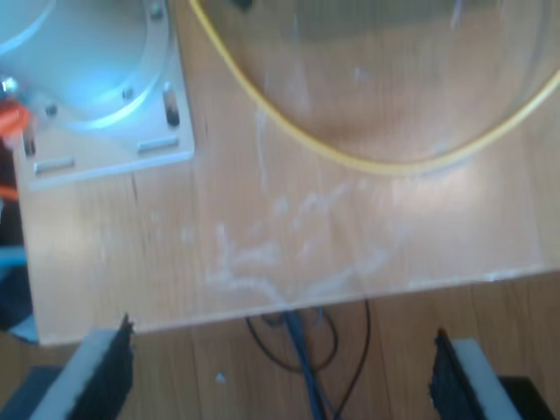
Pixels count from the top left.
Estimate the camera's range to the silver base plate near column 106, row 105. (Unit: millimetres)

About 361 mm.

What's the range from the camera to the wooden tabletop near column 350, row 237? (Unit: millimetres)

Approximately 361 mm.

Which one's further back, the spot at column 507, row 340 or the spot at column 10, row 149?

The spot at column 507, row 340 is further away.

